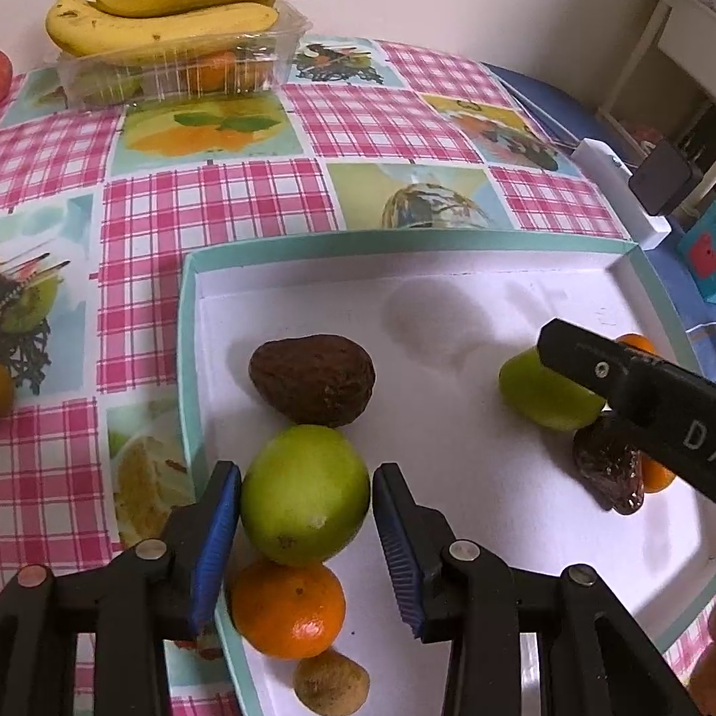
The round green fruit near [304, 495] reaches the orange mandarin near [288, 609] after moving, by the camera's directions, 0 cm left, 4 cm down and 0 cm forward.
In image terms, the vertical direction the brown avocado must move to reach the round green fruit near [304, 495] is down.
